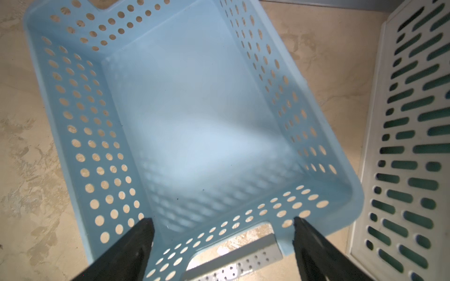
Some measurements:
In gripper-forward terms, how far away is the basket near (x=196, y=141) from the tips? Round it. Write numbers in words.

thirteen centimetres

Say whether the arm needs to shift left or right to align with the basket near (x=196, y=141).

left

